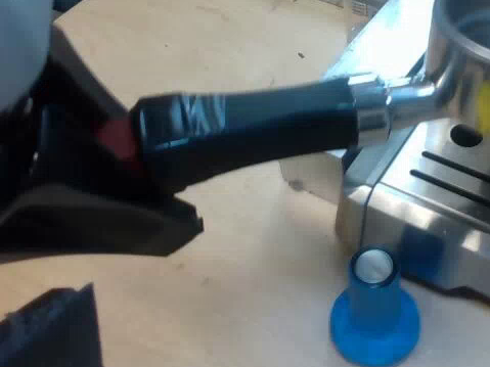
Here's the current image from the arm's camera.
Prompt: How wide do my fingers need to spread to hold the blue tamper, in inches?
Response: roughly 1.8 inches

